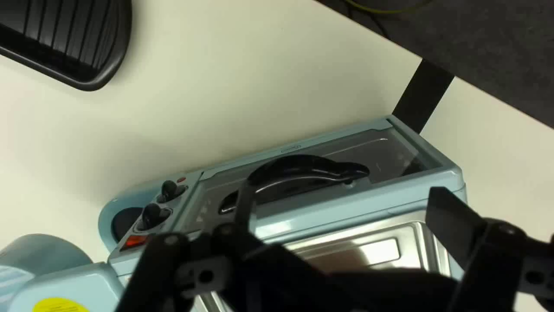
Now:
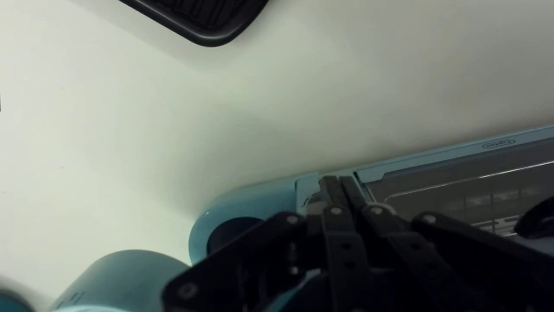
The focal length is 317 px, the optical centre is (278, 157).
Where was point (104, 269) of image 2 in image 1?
[14, 247]
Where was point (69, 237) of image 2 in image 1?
[19, 228]
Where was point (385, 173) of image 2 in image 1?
[216, 173]
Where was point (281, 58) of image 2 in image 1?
[146, 93]
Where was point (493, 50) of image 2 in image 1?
[292, 80]
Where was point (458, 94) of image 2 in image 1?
[276, 111]
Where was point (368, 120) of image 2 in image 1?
[217, 133]
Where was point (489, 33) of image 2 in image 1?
[286, 69]
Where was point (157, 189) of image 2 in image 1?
[77, 189]
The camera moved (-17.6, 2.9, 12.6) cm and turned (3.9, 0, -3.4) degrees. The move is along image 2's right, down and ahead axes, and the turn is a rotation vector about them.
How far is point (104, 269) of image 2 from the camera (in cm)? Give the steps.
Same point in image 1: (14, 247)
Lens distortion: small
Without the rotation = (14, 247) rotated by (-3.9, 0, 3.4) degrees = (3, 254)
Parallax in x = 3 - 104 = -101 px
Pixels from centre = 3 - 278 = -275 px
Depth = (focal length * move right - pixels from centre * move ahead) / parallax = (317 * (-17.6) - (-275) * 12.6) / (-101) = (-5579.2 - (-3465)) / (-101) = -2114.2 / (-101) = 20.9 cm
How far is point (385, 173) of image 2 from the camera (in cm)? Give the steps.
Same point in image 1: (216, 173)
Lens distortion: small
Without the rotation = (216, 173) rotated by (-3.9, 0, 3.4) degrees = (214, 191)
Parallax in x = 214 - 385 = -171 px
Pixels from centre = 214 - 278 = -64 px
Depth = (focal length * move right - pixels from centre * move ahead) / parallax = (317 * (-17.6) - (-64) * 12.6) / (-171) = (-5579.2 - (-806.4)) / (-171) = -4772.8 / (-171) = 27.9 cm
